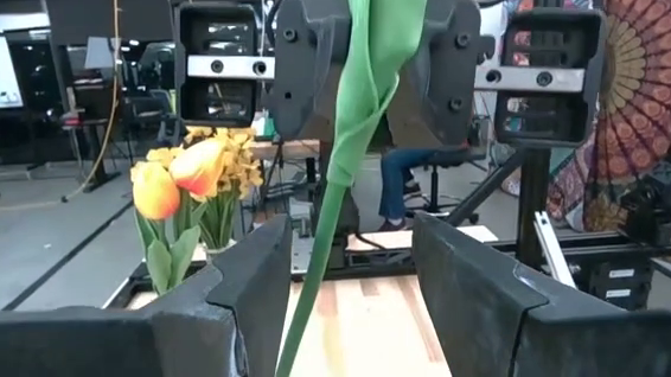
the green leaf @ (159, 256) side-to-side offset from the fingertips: Left 13.6 cm
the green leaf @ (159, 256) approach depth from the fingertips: 16.5 cm
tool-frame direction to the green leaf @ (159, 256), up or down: Down
